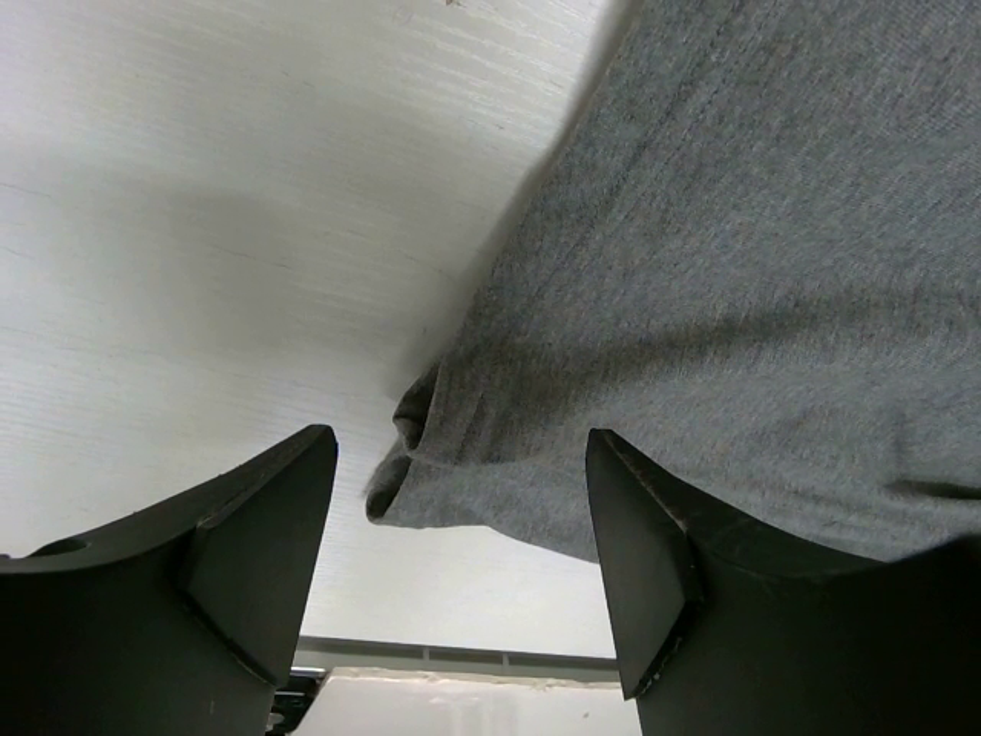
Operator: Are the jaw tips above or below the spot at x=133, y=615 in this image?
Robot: above
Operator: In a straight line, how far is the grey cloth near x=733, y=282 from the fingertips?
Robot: 0.083 meters
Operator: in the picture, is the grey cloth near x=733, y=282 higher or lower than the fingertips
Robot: higher
